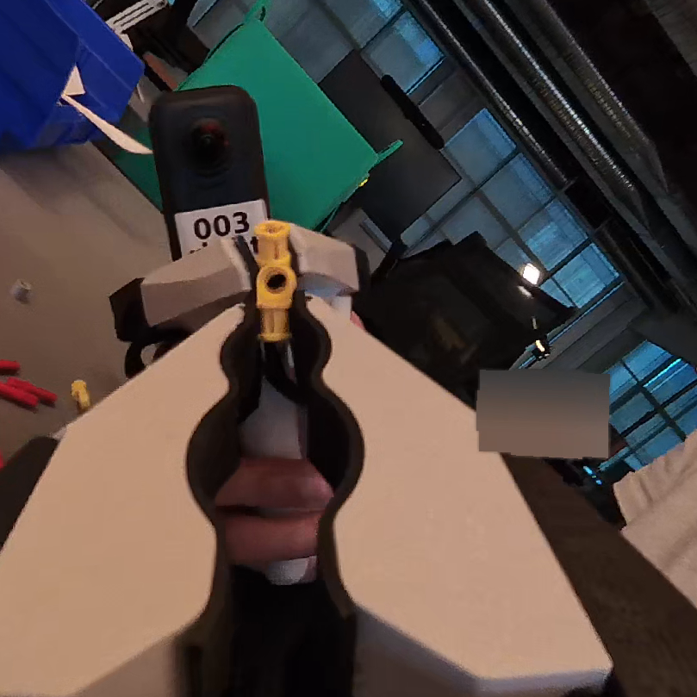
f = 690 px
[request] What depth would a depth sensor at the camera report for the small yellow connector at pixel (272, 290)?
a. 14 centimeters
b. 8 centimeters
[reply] a
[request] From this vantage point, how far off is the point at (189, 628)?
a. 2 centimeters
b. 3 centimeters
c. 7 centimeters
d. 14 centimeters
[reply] c
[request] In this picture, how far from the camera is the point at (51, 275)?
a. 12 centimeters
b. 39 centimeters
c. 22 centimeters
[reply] b
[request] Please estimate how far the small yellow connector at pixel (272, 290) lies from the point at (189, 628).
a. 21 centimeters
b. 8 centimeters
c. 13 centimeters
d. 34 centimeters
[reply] b
